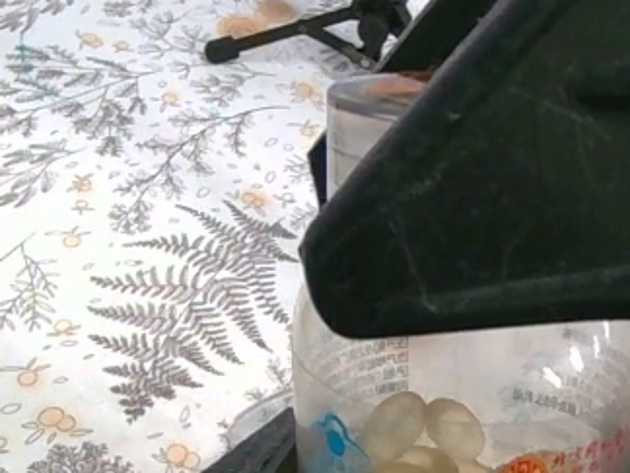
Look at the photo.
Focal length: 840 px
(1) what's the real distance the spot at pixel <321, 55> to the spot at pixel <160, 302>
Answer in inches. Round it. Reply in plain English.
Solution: Roughly 10 in in a straight line.
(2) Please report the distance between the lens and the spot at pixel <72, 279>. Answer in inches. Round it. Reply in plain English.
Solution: Approximately 19 in.
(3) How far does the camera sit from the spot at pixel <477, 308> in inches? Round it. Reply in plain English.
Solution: 3 in from the camera.
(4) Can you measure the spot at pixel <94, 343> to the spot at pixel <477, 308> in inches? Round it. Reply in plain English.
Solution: That's roughly 15 in.
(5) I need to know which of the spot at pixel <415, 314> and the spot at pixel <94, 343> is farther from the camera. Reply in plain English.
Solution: It's the spot at pixel <94, 343>.
